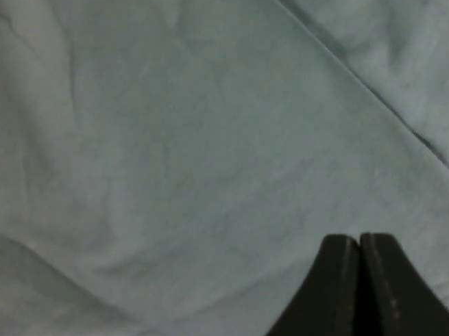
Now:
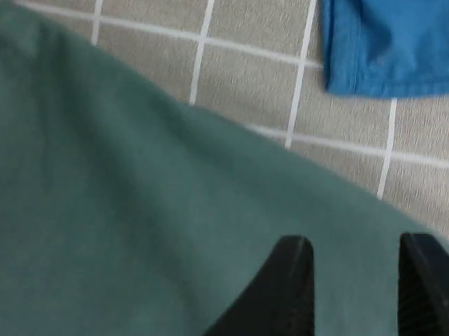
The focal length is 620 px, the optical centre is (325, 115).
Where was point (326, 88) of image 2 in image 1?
out of view
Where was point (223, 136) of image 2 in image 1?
out of view
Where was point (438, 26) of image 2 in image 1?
out of view
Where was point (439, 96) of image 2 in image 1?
out of view
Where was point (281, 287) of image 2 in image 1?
on the gripper
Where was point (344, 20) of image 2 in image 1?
out of view
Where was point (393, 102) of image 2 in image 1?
out of view
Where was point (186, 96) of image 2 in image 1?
out of view
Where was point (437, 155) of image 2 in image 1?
out of view
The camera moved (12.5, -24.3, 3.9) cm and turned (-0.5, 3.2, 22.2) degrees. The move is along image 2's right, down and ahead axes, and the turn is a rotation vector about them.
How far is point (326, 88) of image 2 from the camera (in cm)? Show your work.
Match in image 1: out of view, so can't triangulate
Depth: about 31.3 cm
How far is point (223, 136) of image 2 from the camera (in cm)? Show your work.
Match in image 1: out of view, so can't triangulate
Depth: about 28.1 cm
